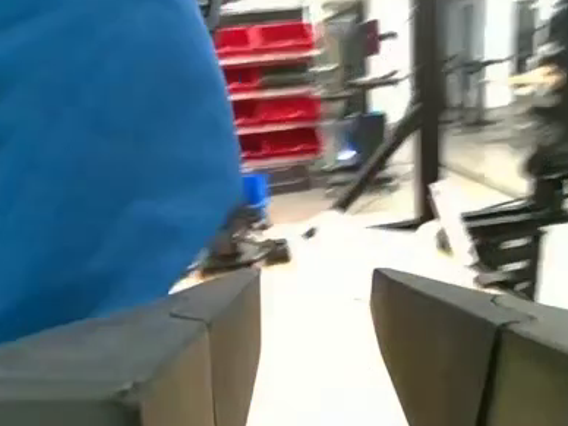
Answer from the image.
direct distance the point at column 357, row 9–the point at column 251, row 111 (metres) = 1.37
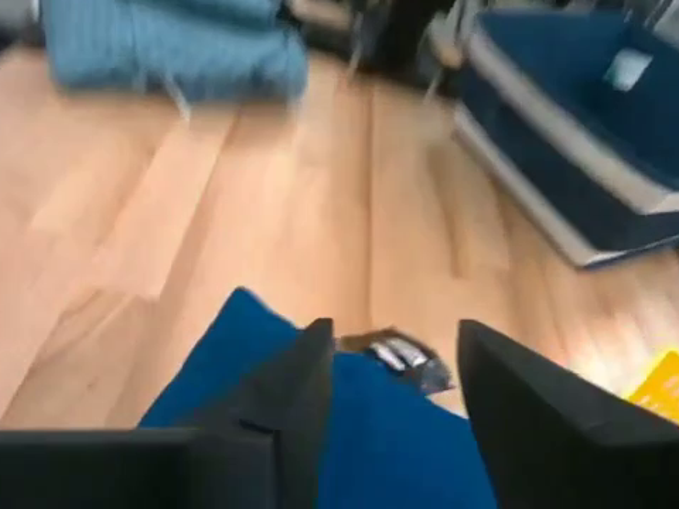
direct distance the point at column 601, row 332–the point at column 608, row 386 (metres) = 0.06
